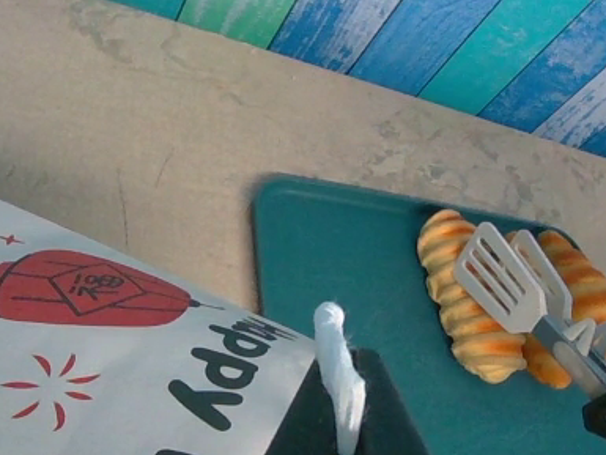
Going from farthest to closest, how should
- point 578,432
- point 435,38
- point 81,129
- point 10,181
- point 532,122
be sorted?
point 532,122 > point 435,38 > point 578,432 > point 81,129 > point 10,181

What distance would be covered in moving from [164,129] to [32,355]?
293 mm

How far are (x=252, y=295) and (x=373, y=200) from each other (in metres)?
0.152

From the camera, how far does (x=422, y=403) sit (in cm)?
46.0

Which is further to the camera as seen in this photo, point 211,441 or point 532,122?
point 532,122

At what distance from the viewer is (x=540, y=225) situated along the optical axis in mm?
645

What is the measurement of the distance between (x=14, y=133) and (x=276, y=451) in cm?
40.9

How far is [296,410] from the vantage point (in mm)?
75

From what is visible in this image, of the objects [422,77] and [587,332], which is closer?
[587,332]

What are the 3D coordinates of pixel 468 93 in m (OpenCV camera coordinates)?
(0.194, -0.157, 0.701)

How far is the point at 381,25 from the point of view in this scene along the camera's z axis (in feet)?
1.982

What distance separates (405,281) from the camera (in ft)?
1.682

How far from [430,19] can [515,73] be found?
14.4 cm

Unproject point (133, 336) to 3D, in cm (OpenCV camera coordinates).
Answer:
(-6.0, 3.8, 22.7)

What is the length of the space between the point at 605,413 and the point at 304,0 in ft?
1.390

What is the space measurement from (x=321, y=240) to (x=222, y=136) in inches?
4.62

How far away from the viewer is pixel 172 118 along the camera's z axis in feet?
1.602

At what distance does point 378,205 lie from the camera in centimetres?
54.2

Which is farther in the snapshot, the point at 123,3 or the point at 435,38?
the point at 435,38

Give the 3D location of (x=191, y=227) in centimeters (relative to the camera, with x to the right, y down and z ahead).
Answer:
(-7.9, -0.1, 44.8)

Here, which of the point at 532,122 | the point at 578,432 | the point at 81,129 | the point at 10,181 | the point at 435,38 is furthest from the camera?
the point at 532,122

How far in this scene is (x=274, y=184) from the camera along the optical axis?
0.494 meters

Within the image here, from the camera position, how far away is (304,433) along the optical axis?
0.070 m
